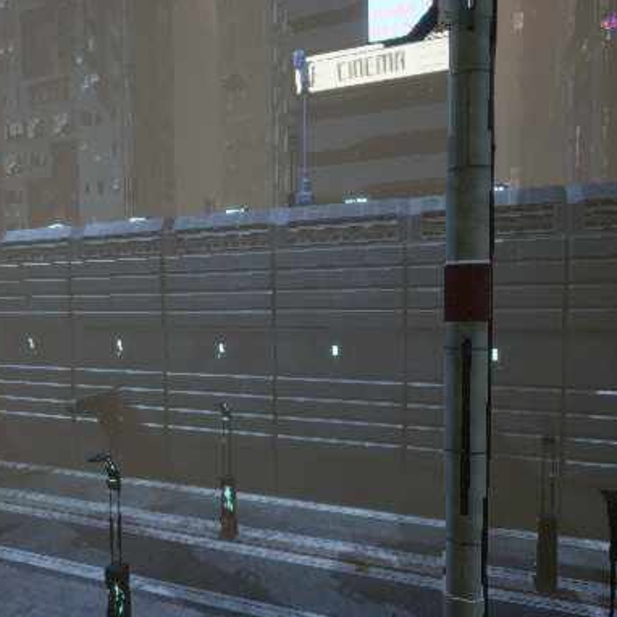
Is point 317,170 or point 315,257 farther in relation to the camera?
point 317,170

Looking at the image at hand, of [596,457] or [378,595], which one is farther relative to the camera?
[596,457]

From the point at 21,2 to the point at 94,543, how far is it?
48.4 m

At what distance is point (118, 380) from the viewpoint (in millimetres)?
26824

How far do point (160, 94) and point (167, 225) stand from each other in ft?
93.4

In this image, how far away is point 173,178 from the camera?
5444 cm

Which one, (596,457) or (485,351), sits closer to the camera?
(485,351)

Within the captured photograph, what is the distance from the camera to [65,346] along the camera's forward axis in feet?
91.5

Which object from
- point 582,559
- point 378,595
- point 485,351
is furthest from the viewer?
point 582,559

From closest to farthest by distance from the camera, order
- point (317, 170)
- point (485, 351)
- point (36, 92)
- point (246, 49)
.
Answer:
point (485, 351), point (317, 170), point (36, 92), point (246, 49)

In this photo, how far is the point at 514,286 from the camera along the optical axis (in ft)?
73.0

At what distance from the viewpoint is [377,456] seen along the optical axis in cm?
2356

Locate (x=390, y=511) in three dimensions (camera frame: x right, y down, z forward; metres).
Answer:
(3.54, 9.24, 23.76)

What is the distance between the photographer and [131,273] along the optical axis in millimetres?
26554

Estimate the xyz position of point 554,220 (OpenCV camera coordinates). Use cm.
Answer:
(953, -342, 2224)

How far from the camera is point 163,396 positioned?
26.2m

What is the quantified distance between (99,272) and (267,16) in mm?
51504

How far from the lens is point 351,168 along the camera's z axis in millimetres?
35404

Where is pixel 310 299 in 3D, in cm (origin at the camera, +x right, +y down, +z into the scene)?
(-5, -36, 2420)

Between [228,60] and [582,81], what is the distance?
1553 inches

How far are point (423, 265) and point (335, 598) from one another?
13609 mm

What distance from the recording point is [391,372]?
77.4 ft

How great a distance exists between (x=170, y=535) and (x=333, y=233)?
14992 millimetres
